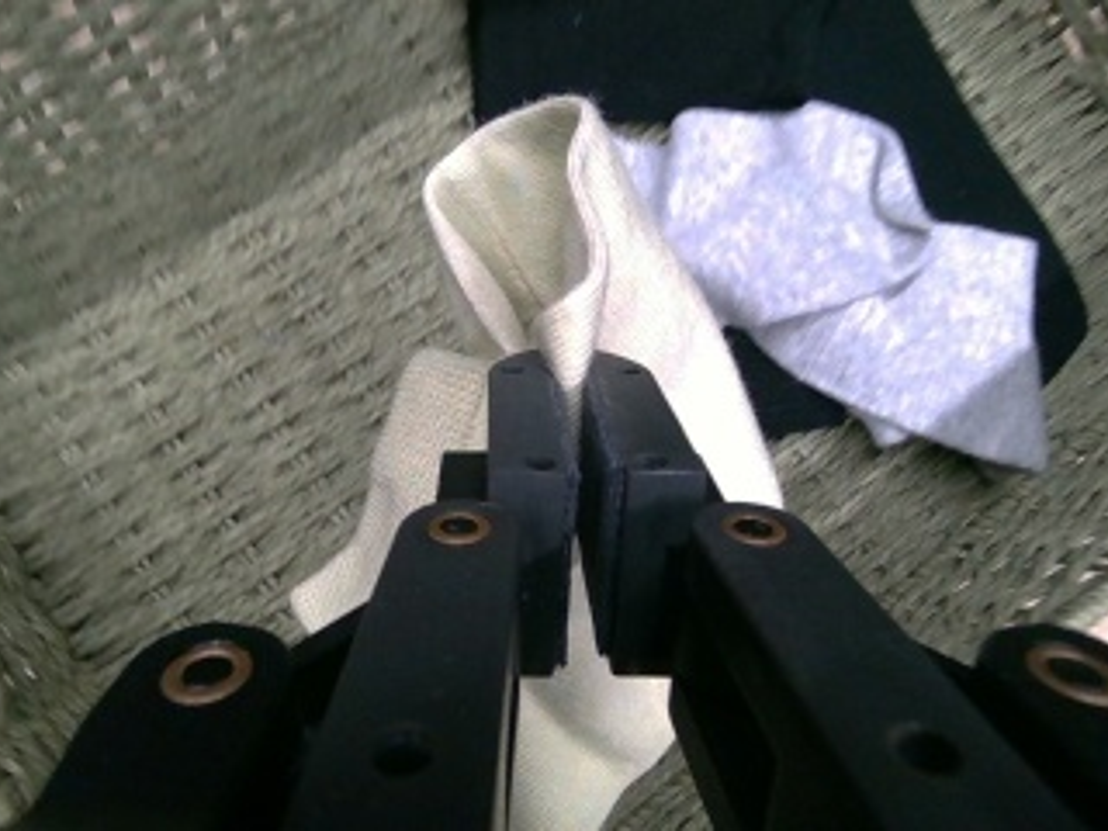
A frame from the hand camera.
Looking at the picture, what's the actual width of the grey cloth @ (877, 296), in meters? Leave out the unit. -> 0.068
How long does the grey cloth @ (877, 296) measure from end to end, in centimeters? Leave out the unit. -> 14.0
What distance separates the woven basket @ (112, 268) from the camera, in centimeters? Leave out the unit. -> 22.5
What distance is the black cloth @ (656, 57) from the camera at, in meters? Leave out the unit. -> 0.239
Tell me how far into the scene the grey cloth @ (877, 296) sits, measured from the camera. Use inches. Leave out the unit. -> 8.4
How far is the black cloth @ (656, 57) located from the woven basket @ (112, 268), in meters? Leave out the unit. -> 0.181
